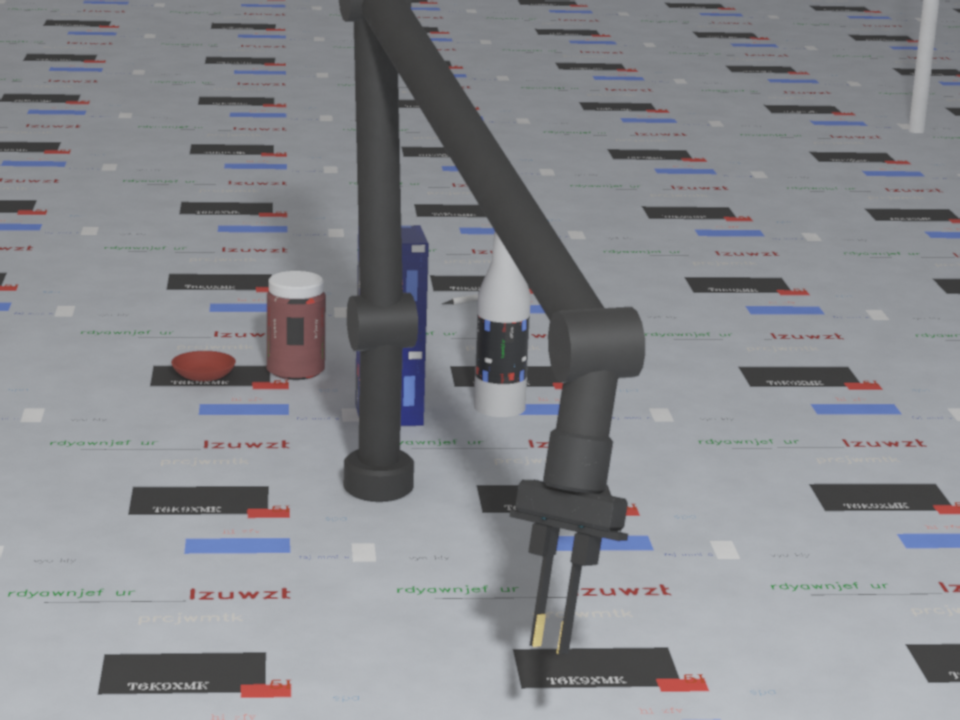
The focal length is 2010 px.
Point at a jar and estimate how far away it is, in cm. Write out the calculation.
Pixel: (295, 325)
Opposite edges: (295, 271), (295, 379)
Size in the image = 379 − 271 = 108 px
Actual size ≈ 12.8 cm
Depth = focal length × actual size / size in the image = 2010 × 12.8 / 108 = 238.2 cm
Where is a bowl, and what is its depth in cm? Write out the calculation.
Pixel: (203, 364)
Opposite edges: (172, 365), (233, 365)
Size in the image = 233 − 172 = 61 px
Actual size ≈ 7.2 cm
Depth = focal length × actual size / size in the image = 2010 × 7.2 / 61 = 237.2 cm
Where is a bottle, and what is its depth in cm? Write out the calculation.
Pixel: (502, 338)
Opposite edges: (477, 323), (528, 325)
Size in the image = √((528 − 477)² + (325 − 323)²) = 51 px
Actual size ≈ 5.8 cm
Depth = focal length × actual size / size in the image = 2010 × 5.8 / 51 = 228.6 cm
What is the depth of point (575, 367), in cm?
154.0
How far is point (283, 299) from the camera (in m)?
2.353
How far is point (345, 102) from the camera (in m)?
3.750
